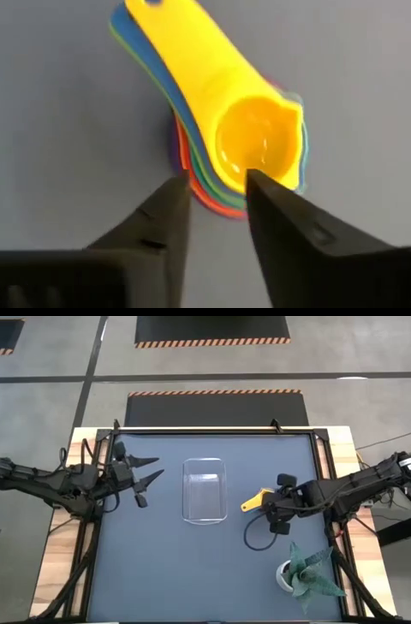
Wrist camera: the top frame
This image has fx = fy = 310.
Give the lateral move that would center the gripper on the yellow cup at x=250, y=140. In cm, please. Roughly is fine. My estimate is 2 centimeters to the right.
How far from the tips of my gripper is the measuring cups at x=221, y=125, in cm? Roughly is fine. It's 6 centimeters.
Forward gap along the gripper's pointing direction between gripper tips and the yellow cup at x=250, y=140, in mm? 65 millimeters or so.
